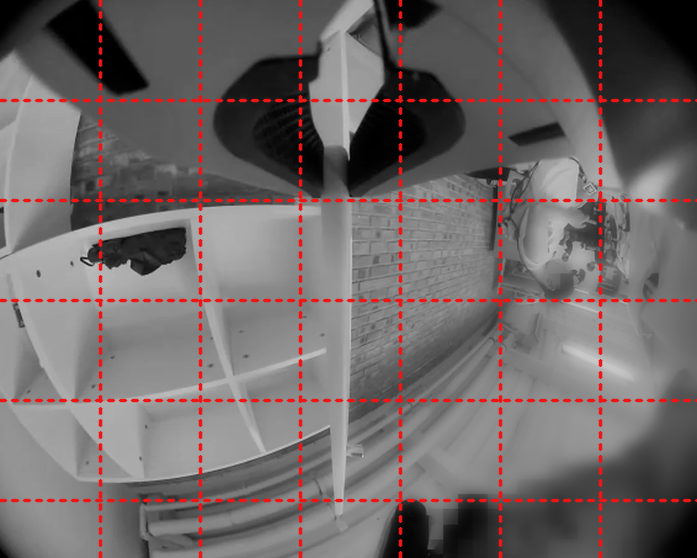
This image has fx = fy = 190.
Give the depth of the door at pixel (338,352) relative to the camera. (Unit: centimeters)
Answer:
12.4cm
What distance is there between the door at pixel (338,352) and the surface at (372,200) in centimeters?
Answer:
79.3cm
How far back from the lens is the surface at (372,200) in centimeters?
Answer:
79.8cm
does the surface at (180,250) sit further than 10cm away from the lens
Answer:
yes
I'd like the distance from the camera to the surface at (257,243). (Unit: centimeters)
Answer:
50.4cm
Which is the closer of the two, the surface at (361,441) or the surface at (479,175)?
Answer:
the surface at (361,441)
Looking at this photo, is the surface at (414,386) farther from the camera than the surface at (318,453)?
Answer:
yes
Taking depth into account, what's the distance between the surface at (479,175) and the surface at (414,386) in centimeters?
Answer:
178.4cm
